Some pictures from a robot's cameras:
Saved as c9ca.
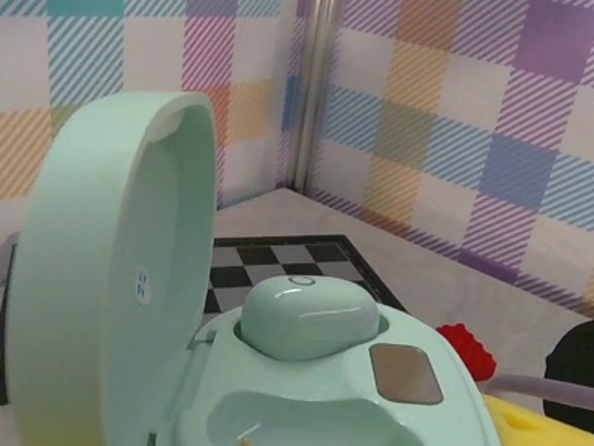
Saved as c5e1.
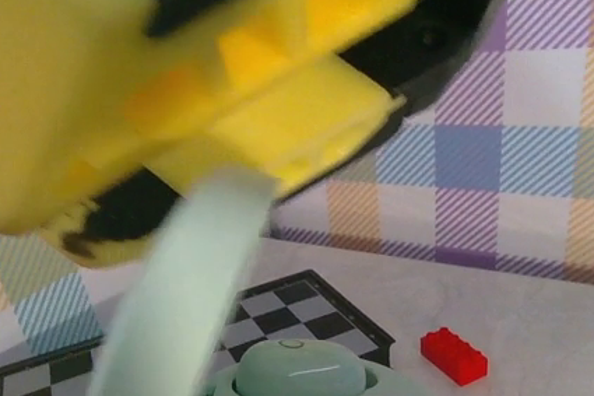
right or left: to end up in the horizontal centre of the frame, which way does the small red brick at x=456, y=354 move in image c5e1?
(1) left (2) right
(1)
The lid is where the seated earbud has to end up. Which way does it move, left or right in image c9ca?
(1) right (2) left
(2)
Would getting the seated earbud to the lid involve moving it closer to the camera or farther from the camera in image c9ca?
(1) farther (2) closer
(2)
